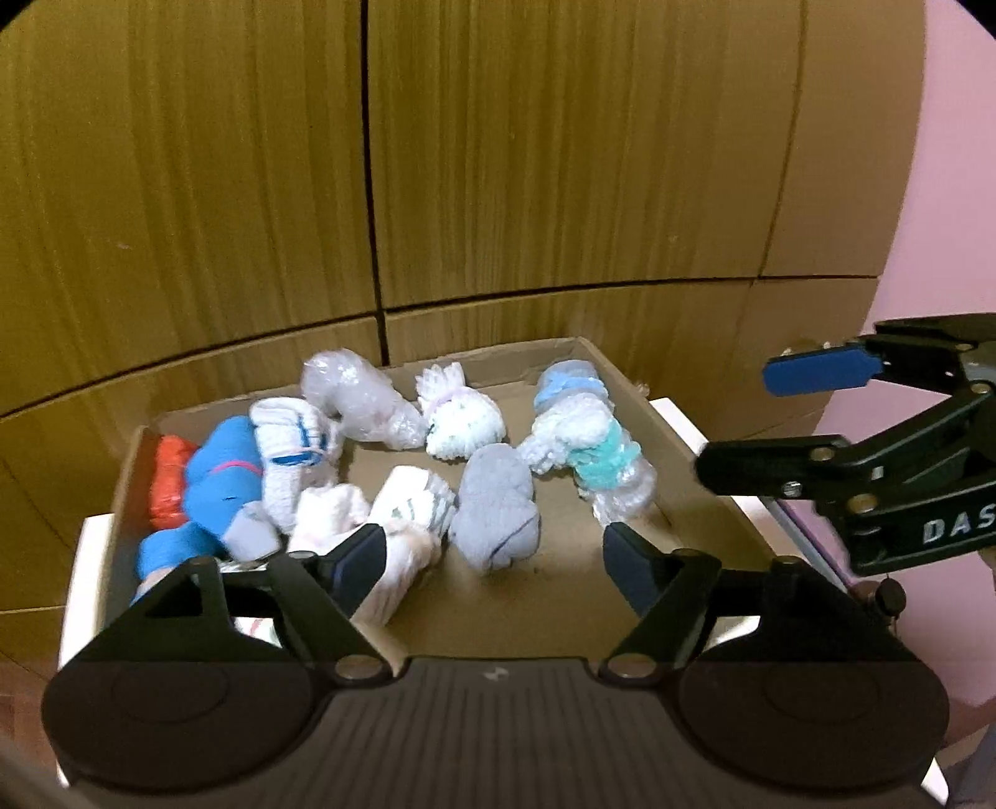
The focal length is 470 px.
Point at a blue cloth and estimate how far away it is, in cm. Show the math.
Pixel: (599, 465)
Edges: (578, 480), (630, 440)
Size in pixels = sqrt((630 - 578)**2 + (480 - 440)**2) = 66 px
Real size ~ 3.4 cm
Distance from the camera = focal length * real size / size in pixels = 470 * 3.4 / 66 = 24.2 cm
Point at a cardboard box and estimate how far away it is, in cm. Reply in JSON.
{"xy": [554, 605], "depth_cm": 20.0}
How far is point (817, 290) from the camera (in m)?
0.419
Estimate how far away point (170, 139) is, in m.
0.153
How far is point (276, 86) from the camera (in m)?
0.162
